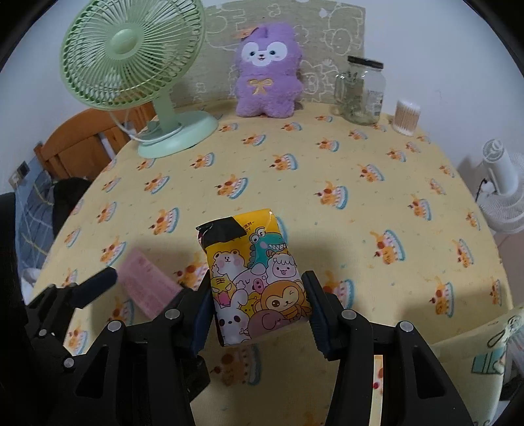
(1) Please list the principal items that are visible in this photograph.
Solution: The view includes a green fan, a purple plush toy, a clear jar, a small container of thin sticks, a packet printed with cartoon animals, a pink object, a white fan, a wooden chair and a patterned tablecloth.
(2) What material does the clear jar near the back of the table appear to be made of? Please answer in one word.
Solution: Glass
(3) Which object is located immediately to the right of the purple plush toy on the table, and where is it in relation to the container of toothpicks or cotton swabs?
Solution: A clear jar stands to the right of the purple plush toy and to the left of that small container.
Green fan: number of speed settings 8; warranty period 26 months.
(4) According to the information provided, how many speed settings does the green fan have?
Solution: 8 speed settings
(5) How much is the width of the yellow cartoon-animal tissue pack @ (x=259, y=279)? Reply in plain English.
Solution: About 45 mm, judging by the image.
